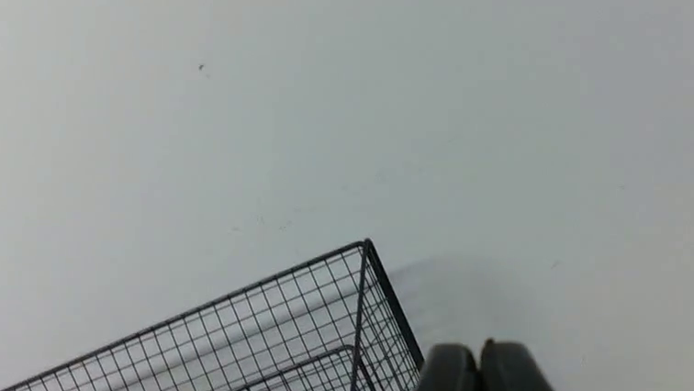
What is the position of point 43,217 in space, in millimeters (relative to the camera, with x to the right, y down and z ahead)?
(-231, 17, 678)

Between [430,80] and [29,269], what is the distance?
35.6cm

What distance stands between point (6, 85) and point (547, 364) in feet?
1.477

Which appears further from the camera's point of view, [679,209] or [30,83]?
[30,83]

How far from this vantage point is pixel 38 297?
0.699 meters

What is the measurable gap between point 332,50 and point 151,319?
0.260m

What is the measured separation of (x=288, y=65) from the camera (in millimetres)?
595

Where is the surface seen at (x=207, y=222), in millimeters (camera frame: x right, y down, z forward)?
(-103, 20, 642)

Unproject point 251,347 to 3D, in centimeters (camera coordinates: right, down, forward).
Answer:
(-7.3, 11.8, 66.1)

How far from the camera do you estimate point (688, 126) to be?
53.0 cm

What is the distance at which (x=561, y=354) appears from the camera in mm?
592

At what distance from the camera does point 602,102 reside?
1.779ft

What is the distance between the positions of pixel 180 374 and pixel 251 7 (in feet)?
0.970

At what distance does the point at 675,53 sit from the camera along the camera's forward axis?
52.2 centimetres

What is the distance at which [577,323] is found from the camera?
58.4 cm

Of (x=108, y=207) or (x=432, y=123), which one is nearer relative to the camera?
(x=432, y=123)

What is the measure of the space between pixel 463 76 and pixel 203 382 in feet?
1.051

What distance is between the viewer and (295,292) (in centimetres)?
63.9

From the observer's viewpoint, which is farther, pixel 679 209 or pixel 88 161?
pixel 88 161

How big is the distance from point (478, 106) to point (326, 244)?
0.505 ft

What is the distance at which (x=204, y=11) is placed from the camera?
602 mm
